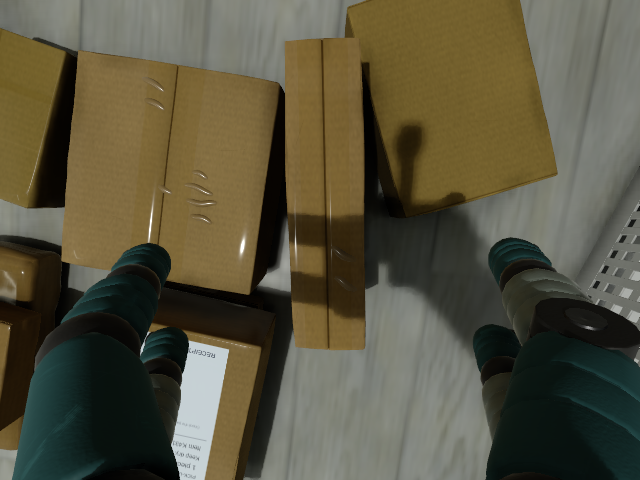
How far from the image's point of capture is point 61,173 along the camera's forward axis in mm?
292

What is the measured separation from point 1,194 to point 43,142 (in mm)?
58

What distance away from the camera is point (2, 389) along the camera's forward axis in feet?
0.950

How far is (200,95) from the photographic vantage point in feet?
0.842

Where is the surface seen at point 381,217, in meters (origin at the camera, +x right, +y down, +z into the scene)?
(0.065, -0.024, 0.342)

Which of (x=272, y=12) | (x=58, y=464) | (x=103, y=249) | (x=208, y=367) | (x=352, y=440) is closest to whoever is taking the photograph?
(x=58, y=464)

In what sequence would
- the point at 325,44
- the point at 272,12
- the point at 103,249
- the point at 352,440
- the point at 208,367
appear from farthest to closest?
the point at 352,440 → the point at 272,12 → the point at 103,249 → the point at 208,367 → the point at 325,44

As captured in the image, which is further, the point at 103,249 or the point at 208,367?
the point at 103,249

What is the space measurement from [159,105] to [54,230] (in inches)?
8.39

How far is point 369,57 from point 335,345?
0.731 feet

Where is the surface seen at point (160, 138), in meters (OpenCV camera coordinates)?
(-0.129, -0.082, 0.261)

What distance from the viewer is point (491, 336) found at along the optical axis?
0.122 m

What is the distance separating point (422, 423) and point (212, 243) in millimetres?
307

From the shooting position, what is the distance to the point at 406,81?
0.258 metres

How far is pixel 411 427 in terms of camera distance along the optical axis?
368mm

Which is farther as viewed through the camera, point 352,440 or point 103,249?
point 352,440

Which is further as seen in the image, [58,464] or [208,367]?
[208,367]

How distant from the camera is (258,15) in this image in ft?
1.061

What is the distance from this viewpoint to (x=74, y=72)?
270 millimetres

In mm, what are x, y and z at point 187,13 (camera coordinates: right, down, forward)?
(-134, -229, 325)

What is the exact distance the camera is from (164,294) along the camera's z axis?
1.009ft

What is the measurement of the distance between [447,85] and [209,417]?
32.4 cm

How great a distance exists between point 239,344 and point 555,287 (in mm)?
216
